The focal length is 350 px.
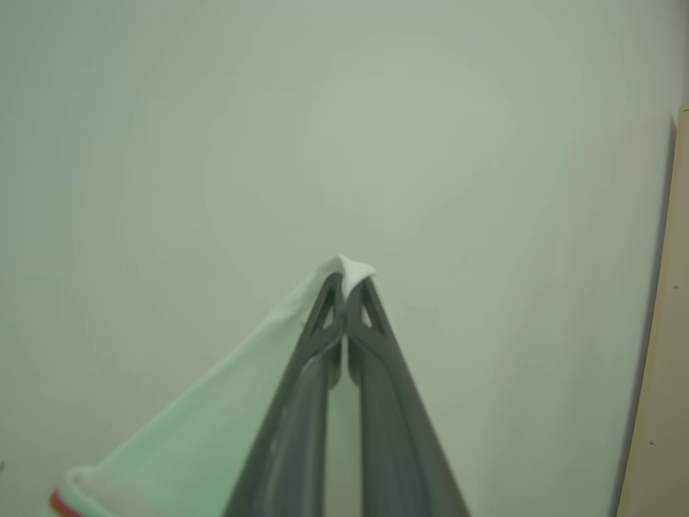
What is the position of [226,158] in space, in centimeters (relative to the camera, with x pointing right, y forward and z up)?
(-12.9, 38.2, 10.9)

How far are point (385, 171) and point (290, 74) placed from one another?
176 mm

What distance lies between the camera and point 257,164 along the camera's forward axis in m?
0.401

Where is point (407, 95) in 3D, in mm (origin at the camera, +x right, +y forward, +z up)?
(93, 524, 240)

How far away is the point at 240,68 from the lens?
39.2 cm

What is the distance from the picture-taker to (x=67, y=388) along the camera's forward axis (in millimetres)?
301

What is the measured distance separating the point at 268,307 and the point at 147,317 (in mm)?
125

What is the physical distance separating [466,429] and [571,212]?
1.721 feet

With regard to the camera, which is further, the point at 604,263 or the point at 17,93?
the point at 604,263

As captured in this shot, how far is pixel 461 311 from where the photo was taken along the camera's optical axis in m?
0.581

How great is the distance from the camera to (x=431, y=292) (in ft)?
1.790

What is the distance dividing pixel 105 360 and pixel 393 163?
42.4 cm

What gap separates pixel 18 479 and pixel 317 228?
38.3 centimetres

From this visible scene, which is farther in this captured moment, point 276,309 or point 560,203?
point 560,203

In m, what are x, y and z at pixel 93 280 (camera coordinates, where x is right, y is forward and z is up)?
(-0.232, 0.314, -0.020)

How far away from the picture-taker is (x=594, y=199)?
818 mm

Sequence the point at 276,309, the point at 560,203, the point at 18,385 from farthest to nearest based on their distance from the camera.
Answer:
the point at 560,203, the point at 276,309, the point at 18,385

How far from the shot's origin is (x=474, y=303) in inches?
23.57

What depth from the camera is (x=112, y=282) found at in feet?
1.057

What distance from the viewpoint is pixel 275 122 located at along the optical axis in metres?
0.414

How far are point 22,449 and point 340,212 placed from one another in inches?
15.87

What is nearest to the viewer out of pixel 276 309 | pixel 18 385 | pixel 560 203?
pixel 18 385
